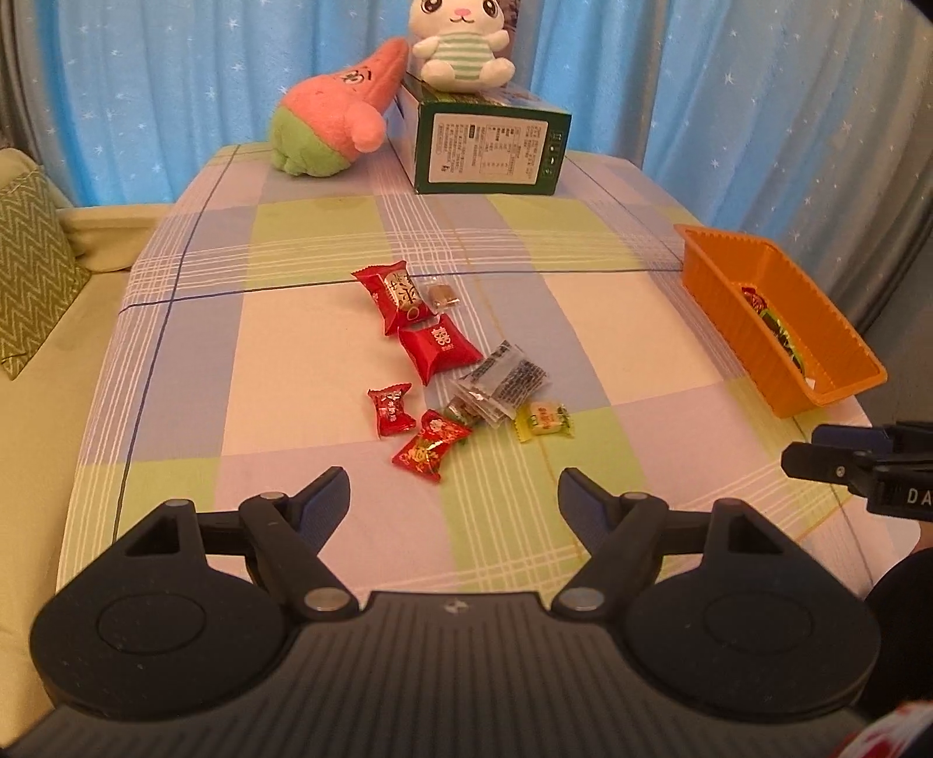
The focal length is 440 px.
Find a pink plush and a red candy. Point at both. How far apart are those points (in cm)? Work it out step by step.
Pink plush: pixel (335, 119), depth ≈ 47.5 cm
Red candy: pixel (430, 446), depth ≈ 27.0 cm
Offset across the image ≈ 39.0 cm
Depth offset = 47.5 - 27.0 = 20.5 cm
Total distance = sqrt(offset across the image^2 + depth offset^2) = sqrt(39.0^2 + 20.5^2) = 44.1 cm
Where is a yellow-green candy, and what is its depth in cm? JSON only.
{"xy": [542, 420], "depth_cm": 30.2}
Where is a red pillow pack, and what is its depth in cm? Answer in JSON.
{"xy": [438, 348], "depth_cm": 31.4}
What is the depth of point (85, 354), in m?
0.691
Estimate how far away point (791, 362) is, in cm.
30.6
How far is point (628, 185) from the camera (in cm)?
66.9
